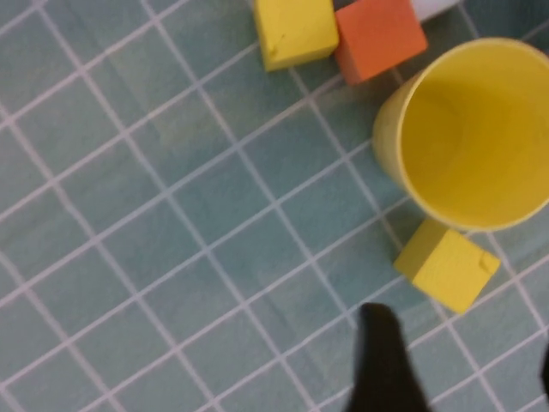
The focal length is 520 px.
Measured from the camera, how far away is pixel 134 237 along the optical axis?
31.9 cm

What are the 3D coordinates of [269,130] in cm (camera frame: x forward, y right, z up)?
(31.5, -0.3, 4.9)

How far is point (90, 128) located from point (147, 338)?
5.23 inches

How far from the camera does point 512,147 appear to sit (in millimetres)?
273

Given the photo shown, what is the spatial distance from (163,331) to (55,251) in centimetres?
8.2

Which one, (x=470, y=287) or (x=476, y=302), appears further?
(x=476, y=302)

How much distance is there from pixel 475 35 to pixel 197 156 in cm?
18.0

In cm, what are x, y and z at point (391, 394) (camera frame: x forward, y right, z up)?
(7.9, 1.7, -2.7)

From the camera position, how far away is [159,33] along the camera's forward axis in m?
0.308

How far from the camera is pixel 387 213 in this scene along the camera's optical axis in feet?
1.060

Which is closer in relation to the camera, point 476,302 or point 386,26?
point 386,26

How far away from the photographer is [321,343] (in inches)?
13.06

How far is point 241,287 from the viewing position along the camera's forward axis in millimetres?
325

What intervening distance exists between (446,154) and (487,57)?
0.256 ft

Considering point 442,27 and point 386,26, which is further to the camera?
point 442,27

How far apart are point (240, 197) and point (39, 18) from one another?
0.511 ft

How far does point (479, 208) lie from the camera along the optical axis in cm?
26.4

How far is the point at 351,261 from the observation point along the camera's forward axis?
0.326 meters

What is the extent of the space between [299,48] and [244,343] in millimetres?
180

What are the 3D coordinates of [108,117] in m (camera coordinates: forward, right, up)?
(0.312, -0.099, 0.056)

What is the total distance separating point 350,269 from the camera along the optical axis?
1.072 feet
